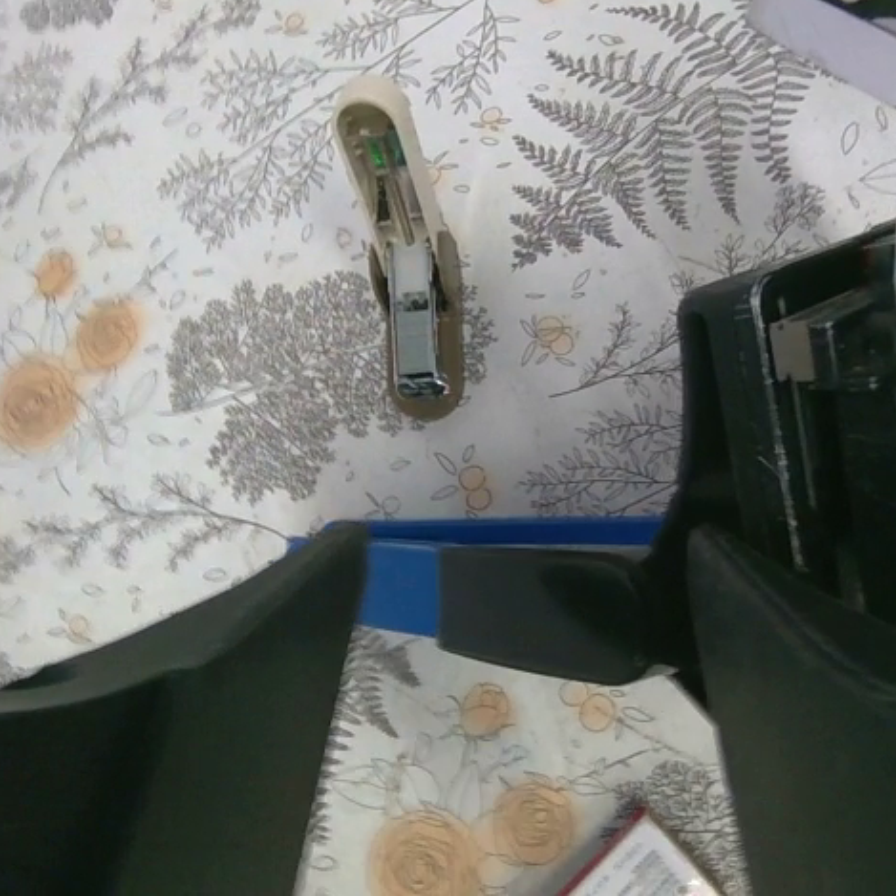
the small tan holder at pixel (371,102) forward offset from the gripper tips along the gripper's axis = 5.3 in
the small tan holder at pixel (371,102) sideways correction = 1.8 in to the left
